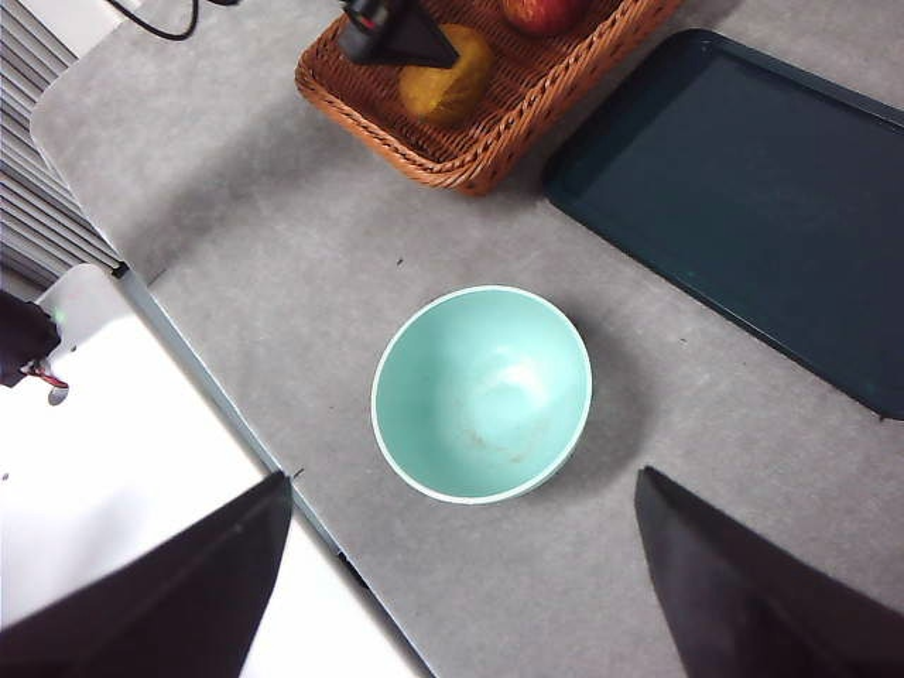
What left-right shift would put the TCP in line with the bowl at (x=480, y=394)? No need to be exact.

About 10 millimeters right.

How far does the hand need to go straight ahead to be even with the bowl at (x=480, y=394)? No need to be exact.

It's 242 millimeters.

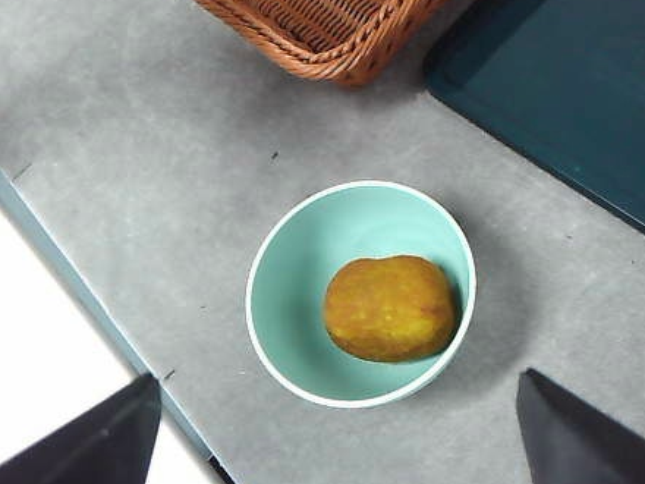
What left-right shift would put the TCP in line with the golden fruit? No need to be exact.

About 25 millimeters right.

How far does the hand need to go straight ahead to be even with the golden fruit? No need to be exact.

It's 195 millimeters.

